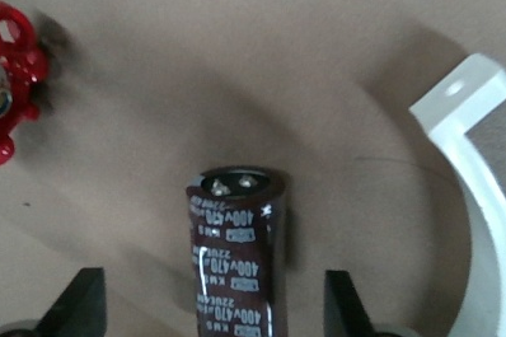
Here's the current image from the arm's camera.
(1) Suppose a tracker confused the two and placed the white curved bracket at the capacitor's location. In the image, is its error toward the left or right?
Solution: left
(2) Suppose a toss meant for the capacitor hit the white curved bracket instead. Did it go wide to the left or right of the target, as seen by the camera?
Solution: right
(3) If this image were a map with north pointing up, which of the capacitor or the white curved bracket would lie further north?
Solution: the white curved bracket
